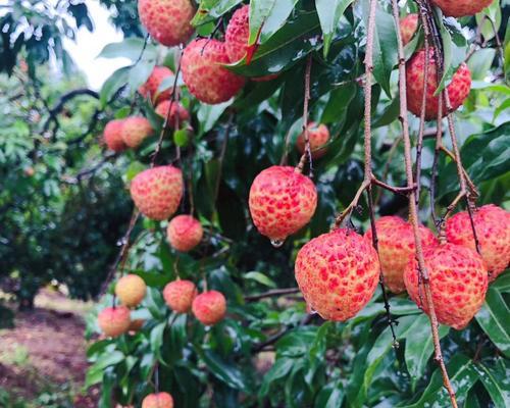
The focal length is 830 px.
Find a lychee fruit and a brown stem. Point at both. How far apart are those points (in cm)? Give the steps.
Lychee fruit: pixel (338, 273), depth: about 29.8 cm
Brown stem: pixel (305, 121), depth: about 32.3 cm
Difference across the image: about 5.8 cm
Depth difference = 32.3 - 29.8 = 2.5 cm
Distance = sqrt(difference across the image^2 + depth difference^2) = sqrt(5.8^2 + 2.5^2) = 6.3 cm
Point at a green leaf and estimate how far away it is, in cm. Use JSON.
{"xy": [420, 347], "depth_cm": 39.7}
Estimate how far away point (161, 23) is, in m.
0.411
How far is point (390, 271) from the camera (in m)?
0.343
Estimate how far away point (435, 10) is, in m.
0.338
